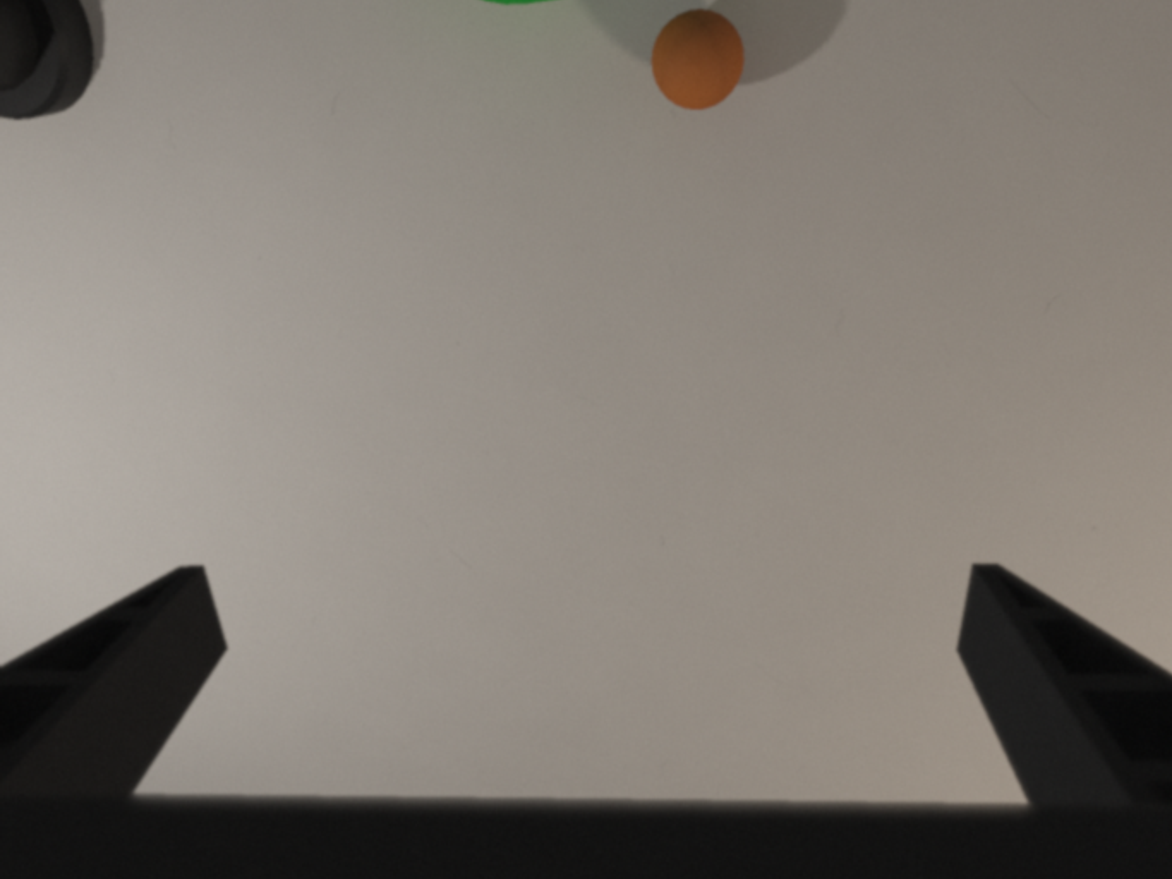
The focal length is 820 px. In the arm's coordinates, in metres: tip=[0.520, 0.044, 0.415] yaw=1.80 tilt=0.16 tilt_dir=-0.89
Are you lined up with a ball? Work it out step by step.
Ball: pixel (697, 59)
Where the gripper would land: (728, 159)
Error right in the picture ≈ -0.011 m
Error up in the picture ≈ 0.048 m
Picture right, in the arm's axes = (cos(yaw), sin(yaw)) = (cos(1.80), sin(1.80)) = (-0.227, 0.974)
Picture up, in the arm's axes = (-sin(yaw), cos(yaw)) = (-0.974, -0.227)
Move = error right * picture right + error up * picture up = -0.011 * (-0.227, 0.974) + 0.048 * (-0.974, -0.227) = (-0.044, -0.022) m
Goal = tip + move = (0.520, 0.044) + (-0.044, -0.022) = (0.476, 0.022) m
Distance to move = sqrt((-0.044)^2 + (-0.022)^2) = 0.049 m
Lined up (within 0.02 m)? 0.049 >= 0.02, so no
